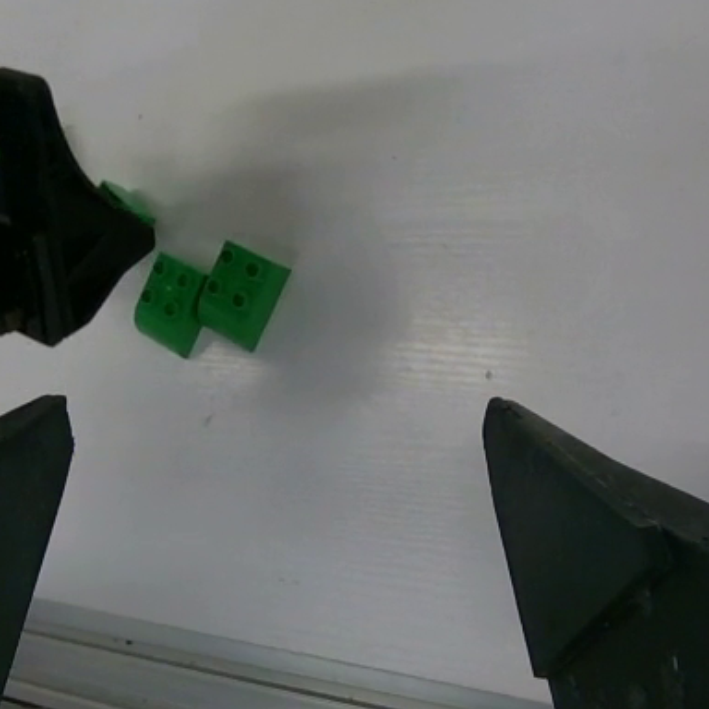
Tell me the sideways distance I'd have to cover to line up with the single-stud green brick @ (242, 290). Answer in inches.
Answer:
Left by 1.0 in.
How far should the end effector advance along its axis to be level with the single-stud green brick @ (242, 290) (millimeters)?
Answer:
~158 mm.
